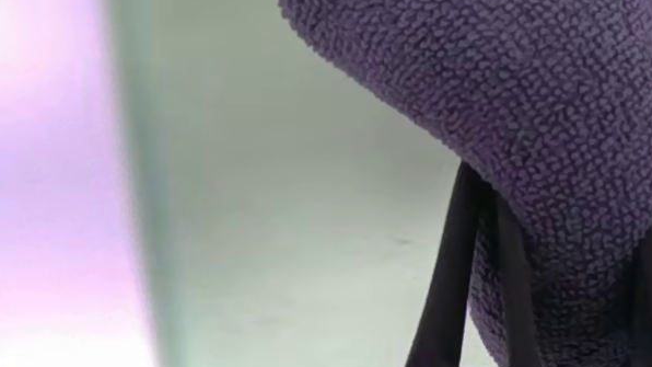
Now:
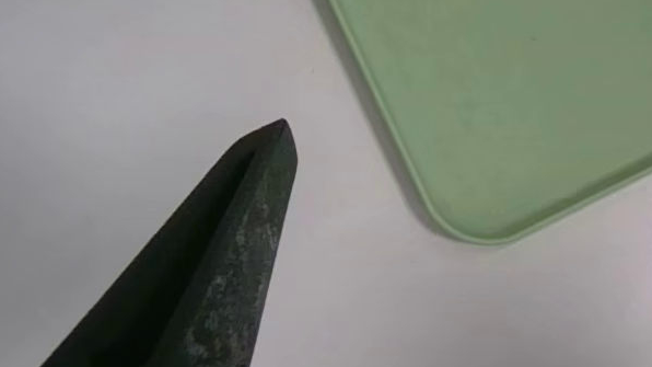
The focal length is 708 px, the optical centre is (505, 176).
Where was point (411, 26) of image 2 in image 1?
[241, 171]
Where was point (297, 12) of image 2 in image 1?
[96, 105]
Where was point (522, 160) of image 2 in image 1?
out of view
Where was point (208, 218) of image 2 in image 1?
on the gripper
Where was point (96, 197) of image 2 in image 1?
out of view
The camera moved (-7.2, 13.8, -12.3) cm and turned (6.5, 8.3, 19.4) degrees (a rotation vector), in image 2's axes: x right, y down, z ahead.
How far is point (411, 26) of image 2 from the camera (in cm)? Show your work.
In image 1: (241, 171)
Lens distortion: small
Without the rotation = (241, 171) rotated by (-6.5, -8.3, -19.4) degrees = (143, 366)
Disparity in y = 366 − 26 = 340 px
Pixels from centre = 366 − 176 = 190 px
Depth = (focal length × move down − pixels from centre × move ahead) / disparity = (708 × 13.8 − 190 × (-12.3)) / 340 = (9770.4 − (-2337)) / 340 = 12107.4 / 340 = 35.6 cm
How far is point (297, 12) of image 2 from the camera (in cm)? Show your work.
In image 1: (96, 105)
Lens distortion: small
Without the rotation = (96, 105) rotated by (-6.5, -8.3, -19.4) degrees = (-42, 355)
Disparity in y = 355 − 12 = 343 px
Pixels from centre = 355 − 176 = 179 px
Depth = (focal length × move down − pixels from centre × move ahead) / disparity = (708 × 13.8 − 179 × (-12.3)) / 343 = (9770.4 − (-2201.7)) / 343 = 11972.1 / 343 = 34.9 cm
